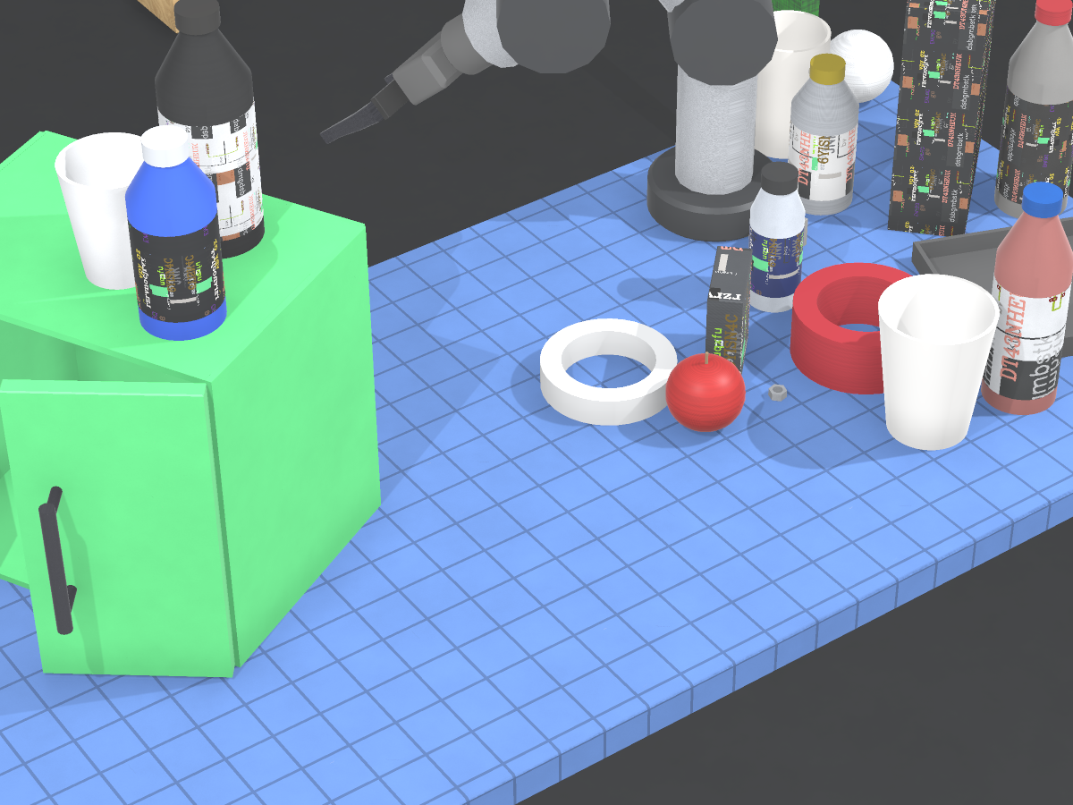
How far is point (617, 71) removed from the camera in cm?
437.4

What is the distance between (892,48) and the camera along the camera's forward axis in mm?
4421

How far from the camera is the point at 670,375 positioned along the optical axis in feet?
7.12

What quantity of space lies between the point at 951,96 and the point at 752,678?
0.58 metres

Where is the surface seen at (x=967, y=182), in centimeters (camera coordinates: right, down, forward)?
(36.5, -18.6, 235.2)

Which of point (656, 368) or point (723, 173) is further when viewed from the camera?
point (723, 173)

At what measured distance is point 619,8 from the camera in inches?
178.26

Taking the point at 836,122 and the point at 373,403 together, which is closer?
the point at 373,403

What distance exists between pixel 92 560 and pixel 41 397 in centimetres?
14.2

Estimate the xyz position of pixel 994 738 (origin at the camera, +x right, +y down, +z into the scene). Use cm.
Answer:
(52.9, 38.7, 320.8)

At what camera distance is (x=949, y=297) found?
215.8cm

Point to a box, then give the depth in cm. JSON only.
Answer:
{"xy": [940, 114], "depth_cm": 231.8}

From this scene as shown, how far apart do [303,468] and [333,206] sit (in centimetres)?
213.5

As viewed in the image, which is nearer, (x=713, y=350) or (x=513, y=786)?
(x=513, y=786)

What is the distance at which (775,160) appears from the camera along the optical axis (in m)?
2.49

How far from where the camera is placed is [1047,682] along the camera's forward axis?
328.1 cm

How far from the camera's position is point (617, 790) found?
3148 millimetres

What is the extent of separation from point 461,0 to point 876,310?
2379 mm
